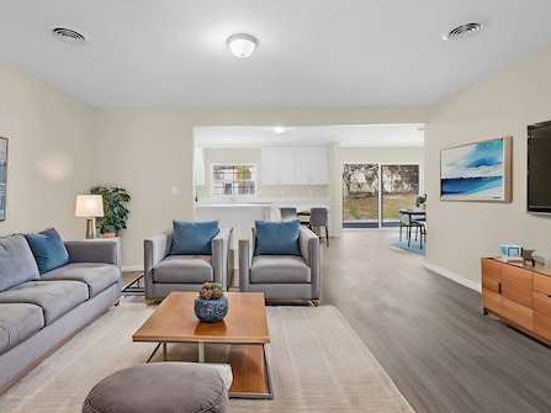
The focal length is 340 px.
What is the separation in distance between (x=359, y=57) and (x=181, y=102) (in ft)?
8.59

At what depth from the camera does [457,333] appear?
3.01 meters

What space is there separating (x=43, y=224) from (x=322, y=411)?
3.64 m

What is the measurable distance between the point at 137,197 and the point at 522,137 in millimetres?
4900

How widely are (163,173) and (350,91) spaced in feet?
9.70

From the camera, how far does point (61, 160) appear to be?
13.7ft

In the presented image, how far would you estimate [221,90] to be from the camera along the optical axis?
173 inches

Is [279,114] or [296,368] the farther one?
[279,114]

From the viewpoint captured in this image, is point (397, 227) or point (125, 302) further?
point (397, 227)

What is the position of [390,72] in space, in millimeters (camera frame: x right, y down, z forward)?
(1285, -1522, 3904)

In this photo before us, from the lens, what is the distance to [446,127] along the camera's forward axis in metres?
4.80

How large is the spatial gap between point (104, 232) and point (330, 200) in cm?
581

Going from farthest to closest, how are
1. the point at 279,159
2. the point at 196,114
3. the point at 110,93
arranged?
the point at 279,159
the point at 196,114
the point at 110,93

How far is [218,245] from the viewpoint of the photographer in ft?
12.1

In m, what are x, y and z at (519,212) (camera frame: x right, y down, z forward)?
(2.45, 0.06, 3.59)

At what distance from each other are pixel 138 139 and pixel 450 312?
462cm

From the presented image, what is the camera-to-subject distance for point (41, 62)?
336 cm

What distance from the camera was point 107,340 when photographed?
9.03 feet

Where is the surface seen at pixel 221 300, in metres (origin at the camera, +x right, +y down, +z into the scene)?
(-0.37, 0.62, 2.29)

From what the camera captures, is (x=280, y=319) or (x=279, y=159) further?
(x=279, y=159)

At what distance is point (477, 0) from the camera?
2506 millimetres

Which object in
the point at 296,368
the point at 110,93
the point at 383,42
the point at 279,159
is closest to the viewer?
the point at 296,368

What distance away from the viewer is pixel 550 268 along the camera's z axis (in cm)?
301
